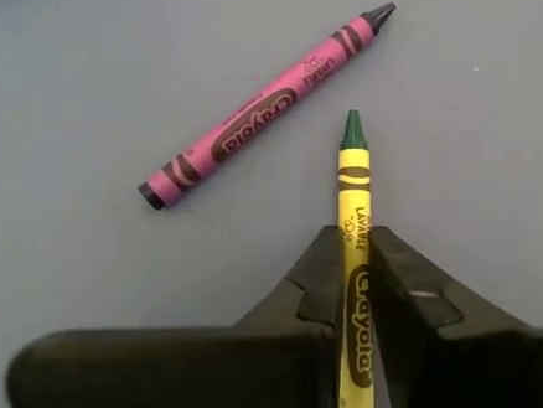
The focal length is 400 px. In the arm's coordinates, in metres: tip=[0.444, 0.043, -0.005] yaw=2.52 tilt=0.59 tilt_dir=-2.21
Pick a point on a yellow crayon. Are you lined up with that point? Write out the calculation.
Yellow crayon: pixel (355, 179)
Going straight down, the gripper lands at: (360, 251)
Error right in the image ≈ -0.002 m
Error up in the image ≈ 0.018 m
Image right, in the arm's axes = (cos(yaw), sin(yaw)) = (cos(2.52), sin(2.52)) = (-0.813, 0.582)
Image up, in the arm's axes = (-sin(yaw), cos(yaw)) = (-0.582, -0.813)
Move = error right * image right + error up * image up = -0.002 * (-0.813, 0.582) + 0.018 * (-0.582, -0.813) = (-0.009, -0.016) m
New position = tip + move = (0.444, 0.043) + (-0.009, -0.016) = (0.435, 0.027) m
Length of the move = sqrt((-0.009)^2 + (-0.016)^2) = 0.018 m
Lined up (within 0.02 m)? 0.018 < 0.02, so yes
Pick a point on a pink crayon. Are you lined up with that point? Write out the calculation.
Pink crayon: pixel (264, 108)
Going straight down, the gripper lands at: (360, 251)
Error right in the image ≈ -0.026 m
Error up in the image ≈ 0.037 m
Image right, in the arm's axes = (cos(yaw), sin(yaw)) = (cos(2.52), sin(2.52)) = (-0.813, 0.582)
Image up, in the arm's axes = (-sin(yaw), cos(yaw)) = (-0.582, -0.813)
Move = error right * image right + error up * image up = -0.026 * (-0.813, 0.582) + 0.037 * (-0.582, -0.813) = (0.000, -0.045) m
New position = tip + move = (0.444, 0.043) + (0.000, -0.045) = (0.444, -0.002) m
Length of the move = sqrt(0.000^2 + (-0.045)^2) = 0.045 m
Lined up (within 0.02 m)? 0.045 >= 0.02, so no
